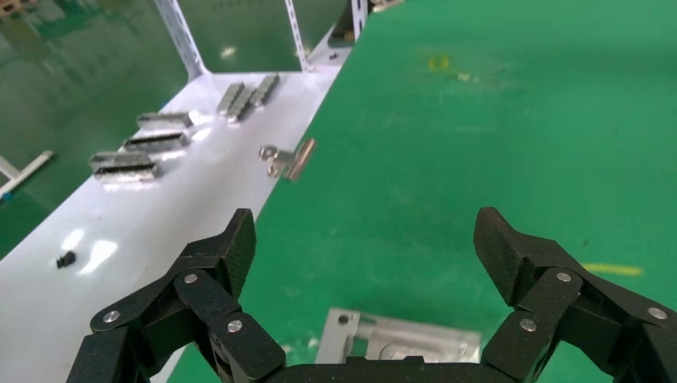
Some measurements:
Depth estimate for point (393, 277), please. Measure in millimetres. 307 mm
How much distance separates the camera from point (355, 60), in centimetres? 58.6 cm
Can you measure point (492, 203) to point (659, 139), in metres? 0.207 m
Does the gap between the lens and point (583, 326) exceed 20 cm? no
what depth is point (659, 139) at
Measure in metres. 0.373 m
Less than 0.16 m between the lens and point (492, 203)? no
